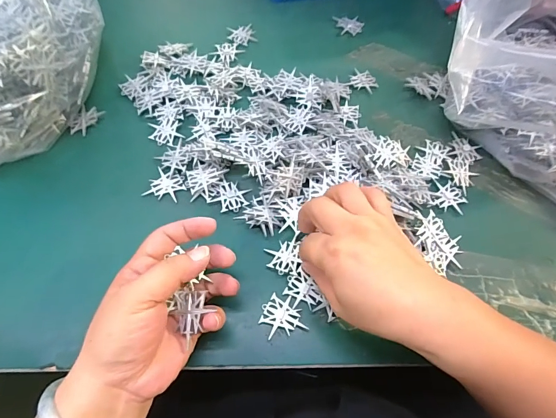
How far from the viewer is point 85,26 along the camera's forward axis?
354mm

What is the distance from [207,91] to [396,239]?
0.846ft

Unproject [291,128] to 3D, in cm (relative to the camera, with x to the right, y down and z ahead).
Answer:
(1.4, -8.4, 36.8)

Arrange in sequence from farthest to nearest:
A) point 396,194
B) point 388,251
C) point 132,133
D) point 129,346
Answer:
point 132,133 → point 396,194 → point 388,251 → point 129,346

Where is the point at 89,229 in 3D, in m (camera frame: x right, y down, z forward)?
(-0.175, 0.019, 0.324)

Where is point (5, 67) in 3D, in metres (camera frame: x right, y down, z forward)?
(-0.220, -0.114, 0.282)

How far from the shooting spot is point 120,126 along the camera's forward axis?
0.37 m

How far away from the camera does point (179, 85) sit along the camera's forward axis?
38.4 cm

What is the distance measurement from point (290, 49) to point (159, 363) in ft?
1.22

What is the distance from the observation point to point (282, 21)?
17.70 inches

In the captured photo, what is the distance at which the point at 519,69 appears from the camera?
35.6cm

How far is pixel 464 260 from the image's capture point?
320 millimetres

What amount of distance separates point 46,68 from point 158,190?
13.6cm

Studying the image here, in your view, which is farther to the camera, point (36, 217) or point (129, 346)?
point (36, 217)

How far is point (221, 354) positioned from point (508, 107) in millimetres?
365

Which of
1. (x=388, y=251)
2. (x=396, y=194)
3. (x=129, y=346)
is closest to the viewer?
(x=129, y=346)

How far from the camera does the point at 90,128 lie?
364mm

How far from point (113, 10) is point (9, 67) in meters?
0.36

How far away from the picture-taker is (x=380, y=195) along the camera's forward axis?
0.27 metres

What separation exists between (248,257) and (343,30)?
319 mm

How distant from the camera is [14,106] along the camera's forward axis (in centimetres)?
30.1

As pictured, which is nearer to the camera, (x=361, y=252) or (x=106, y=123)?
(x=361, y=252)

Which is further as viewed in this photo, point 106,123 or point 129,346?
point 106,123
